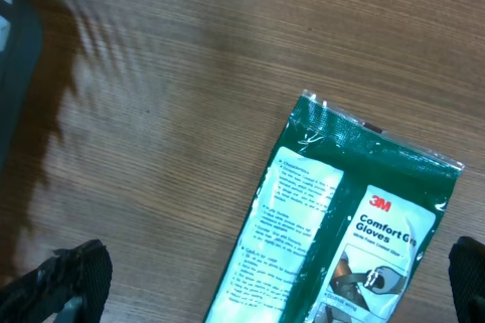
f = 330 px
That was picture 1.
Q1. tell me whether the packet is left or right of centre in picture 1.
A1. right

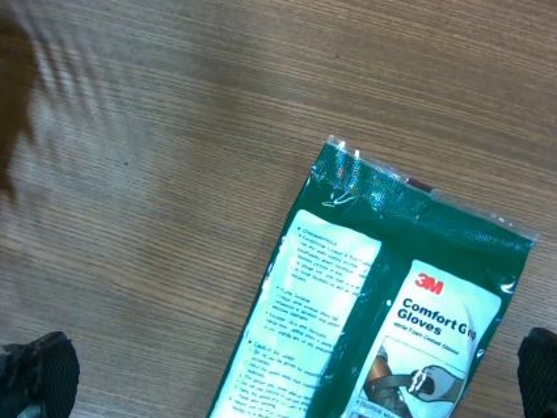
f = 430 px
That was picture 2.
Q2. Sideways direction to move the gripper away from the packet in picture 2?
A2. left

